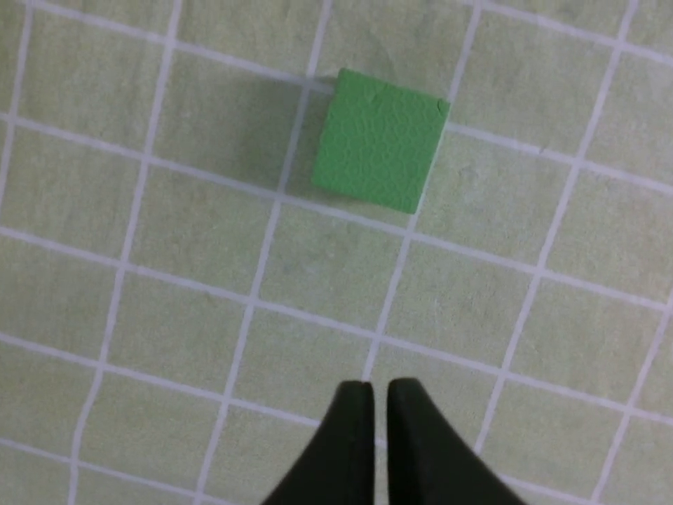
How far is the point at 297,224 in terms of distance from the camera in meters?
0.231

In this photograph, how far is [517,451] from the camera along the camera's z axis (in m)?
0.240

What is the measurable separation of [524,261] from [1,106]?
0.639ft

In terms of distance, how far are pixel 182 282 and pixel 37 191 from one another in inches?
2.41

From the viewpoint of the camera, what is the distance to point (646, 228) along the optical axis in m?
0.223

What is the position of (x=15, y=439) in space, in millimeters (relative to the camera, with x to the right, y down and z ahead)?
(-125, 73, 252)

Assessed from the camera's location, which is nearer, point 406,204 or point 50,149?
point 406,204

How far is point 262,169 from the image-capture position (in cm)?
22.8

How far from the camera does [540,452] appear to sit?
0.786ft

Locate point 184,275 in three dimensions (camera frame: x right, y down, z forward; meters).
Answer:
(-0.056, 0.009, 0.237)

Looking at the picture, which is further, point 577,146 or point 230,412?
point 230,412

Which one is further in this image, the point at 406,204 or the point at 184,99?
the point at 184,99

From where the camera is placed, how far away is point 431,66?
219mm

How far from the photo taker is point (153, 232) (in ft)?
0.770

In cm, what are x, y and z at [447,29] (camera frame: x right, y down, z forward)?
(3.8, -7.6, 21.6)

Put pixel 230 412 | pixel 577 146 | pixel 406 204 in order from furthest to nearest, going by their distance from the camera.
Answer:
1. pixel 230 412
2. pixel 577 146
3. pixel 406 204

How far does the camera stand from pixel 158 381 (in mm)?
244

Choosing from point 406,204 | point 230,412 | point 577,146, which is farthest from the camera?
point 230,412

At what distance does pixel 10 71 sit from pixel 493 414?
214 millimetres

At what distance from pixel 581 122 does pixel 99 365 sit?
197mm

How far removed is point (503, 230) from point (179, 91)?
12.4cm

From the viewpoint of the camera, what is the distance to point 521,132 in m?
0.220

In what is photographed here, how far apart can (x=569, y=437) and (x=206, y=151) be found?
0.561ft
